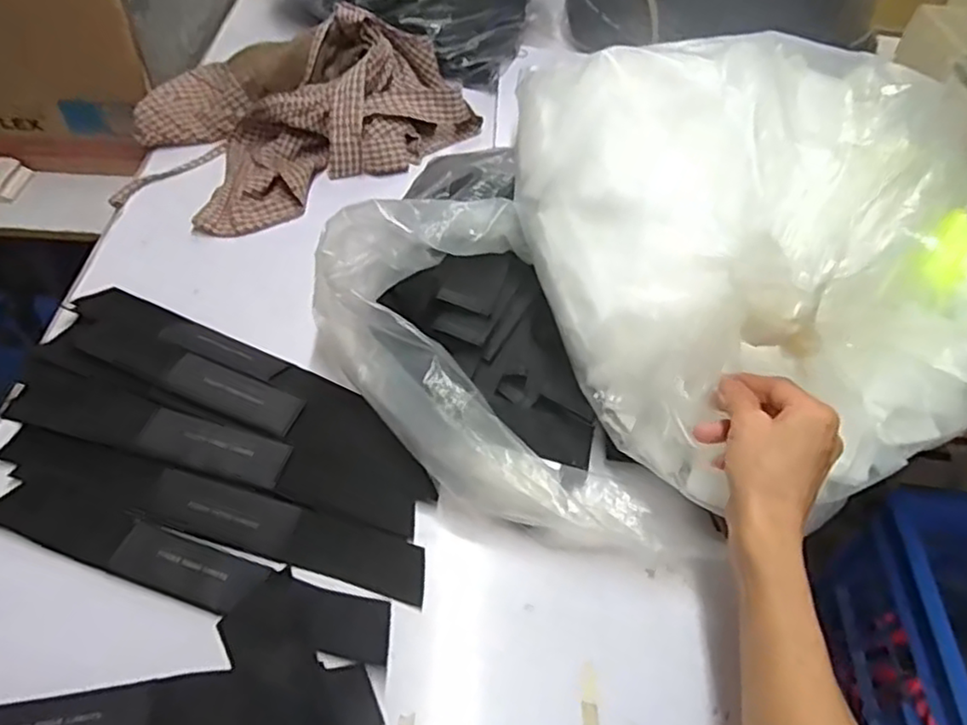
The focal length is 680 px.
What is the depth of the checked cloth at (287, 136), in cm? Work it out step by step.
Edges: (168, 176), (436, 60)
Physical size ≈ 33.6 cm
Size in pixels = √((436 - 168)² + (176 - 60)²) = 292 px
Distance from the camera = focal length × physical size / size in pixels = 680 × 33.6 / 292 = 78.2 cm
